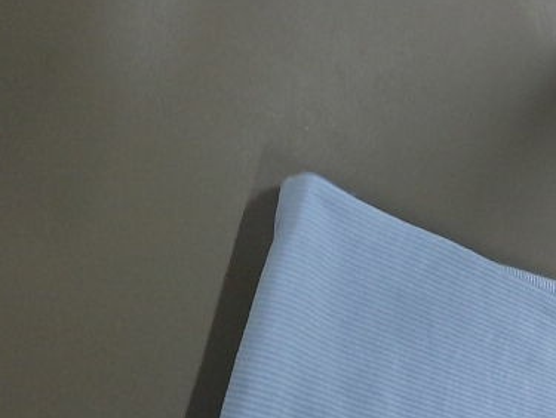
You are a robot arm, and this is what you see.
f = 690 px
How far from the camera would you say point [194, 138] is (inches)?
9.6
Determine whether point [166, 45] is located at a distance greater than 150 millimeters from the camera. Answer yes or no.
Yes
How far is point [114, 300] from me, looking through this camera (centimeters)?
22.0
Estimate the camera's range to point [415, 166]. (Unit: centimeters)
29.9
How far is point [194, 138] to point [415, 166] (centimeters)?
10.5
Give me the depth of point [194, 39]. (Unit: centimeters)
25.0
